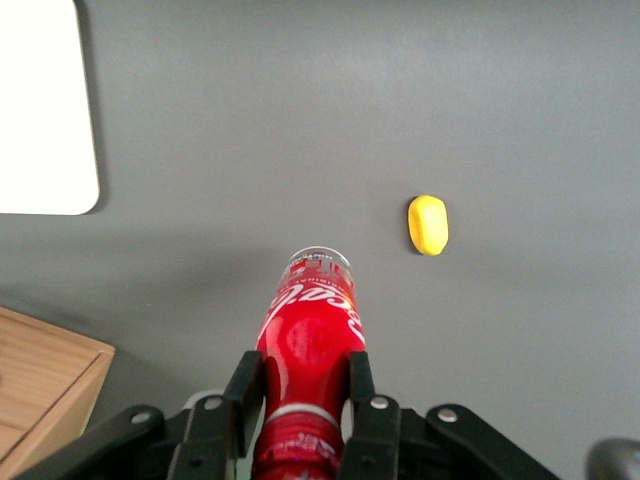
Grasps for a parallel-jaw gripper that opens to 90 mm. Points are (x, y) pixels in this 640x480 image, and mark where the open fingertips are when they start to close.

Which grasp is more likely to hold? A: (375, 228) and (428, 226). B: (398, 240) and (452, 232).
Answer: B

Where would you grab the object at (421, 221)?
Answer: [[398, 241], [452, 206]]

